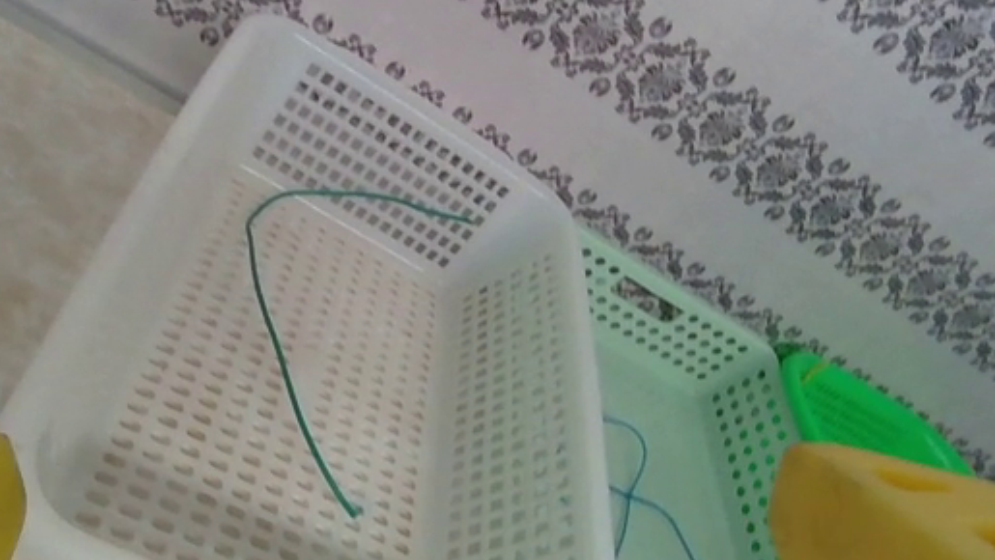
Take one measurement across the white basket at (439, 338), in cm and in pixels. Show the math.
True span ≈ 26.2 cm
Opposite edges: (100, 250), (612, 554)
Span in the image = √((612 − 100)² + (554 − 250)²) = 595 px
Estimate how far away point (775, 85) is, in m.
0.509
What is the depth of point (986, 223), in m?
0.560
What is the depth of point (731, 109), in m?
0.524
